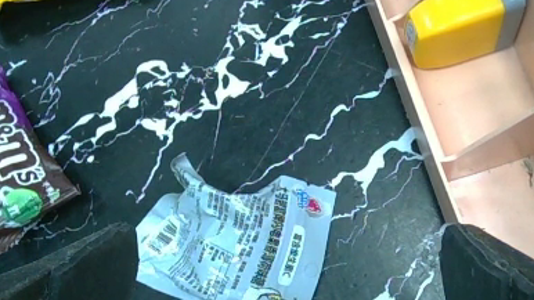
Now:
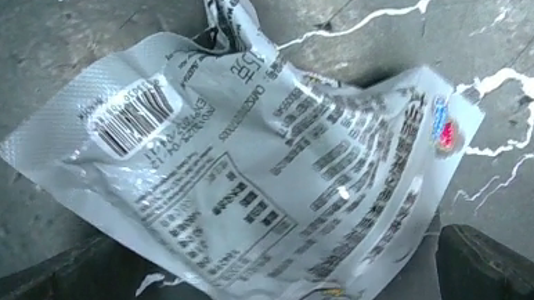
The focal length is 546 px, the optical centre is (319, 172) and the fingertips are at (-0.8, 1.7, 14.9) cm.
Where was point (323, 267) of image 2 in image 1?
[258, 278]
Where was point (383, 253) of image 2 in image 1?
[295, 270]
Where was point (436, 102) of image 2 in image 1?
[296, 190]
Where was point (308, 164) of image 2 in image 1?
[230, 225]
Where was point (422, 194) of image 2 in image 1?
[307, 236]
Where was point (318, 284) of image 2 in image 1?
[261, 290]
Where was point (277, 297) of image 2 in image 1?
out of view
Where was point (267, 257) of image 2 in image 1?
[227, 277]
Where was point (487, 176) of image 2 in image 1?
[351, 227]
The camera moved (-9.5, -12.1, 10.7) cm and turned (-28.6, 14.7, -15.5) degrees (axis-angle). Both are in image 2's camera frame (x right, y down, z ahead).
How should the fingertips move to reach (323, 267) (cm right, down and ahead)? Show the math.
In image 1: (258, 278)
Lens distortion: small
Without the rotation = (258, 278) rotated by (28.6, -14.7, 15.5) degrees = (112, -46)
Disparity in y = -46 - 267 = -313 px
Pixels from centre = -46 - 172 = -218 px
Depth = (focal length · move down - pixels from centre · move ahead) / disparity = (546 · (-12.1) - (-218) · 10.7) / (-313) = (-6606.6 - (-2332.6)) / (-313) = -4274 / (-313) = 13.7 cm
Right of the camera = (x - centre x) · depth / focal length = (323 - 319) · 13.7 / 546 = 0.1 cm
Down from the camera = (y - centre y) · depth / focal length = (267 - 172) · 13.7 / 546 = 2.4 cm
Offset = (right, down, depth) - fingertips = (0.1, 2.4, 13.7) - (-0.8, 1.7, 14.9) = (0.9, 0.7, -1.2) cm
Between the fingers? yes
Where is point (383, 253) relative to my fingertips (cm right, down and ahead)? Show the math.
In image 1: (295, 270)
Lens distortion: small
Without the rotation = (295, 270) rotated by (28.6, -14.7, 15.5) degrees = (156, -42)
Disparity in y = -42 - 253 = -295 px
Pixels from centre = -42 - 172 = -214 px
Depth = (focal length · move down - pixels from centre · move ahead) / disparity = (546 · (-12.1) - (-214) · 10.7) / (-295) = (-6606.6 - (-2289.8)) / (-295) = -4316.8 / (-295) = 14.6 cm
Right of the camera = (x - centre x) · depth / focal length = (383 - 319) · 14.6 / 546 = 1.7 cm
Down from the camera = (y - centre y) · depth / focal length = (253 - 172) · 14.6 / 546 = 2.2 cm
Offset = (right, down, depth) - fingertips = (1.7, 2.2, 14.6) - (-0.8, 1.7, 14.9) = (2.5, 0.5, -0.3) cm
Between the fingers? maybe
